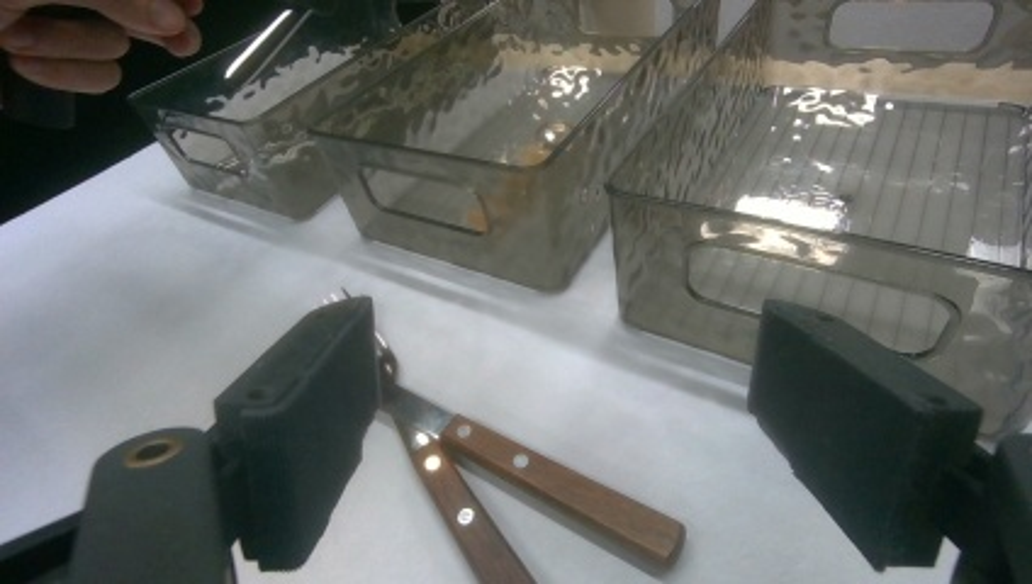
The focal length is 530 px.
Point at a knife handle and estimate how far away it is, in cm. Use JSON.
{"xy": [646, 531], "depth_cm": 17.3}
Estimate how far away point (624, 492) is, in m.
0.194
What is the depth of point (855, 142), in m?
0.321
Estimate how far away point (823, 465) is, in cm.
8.1
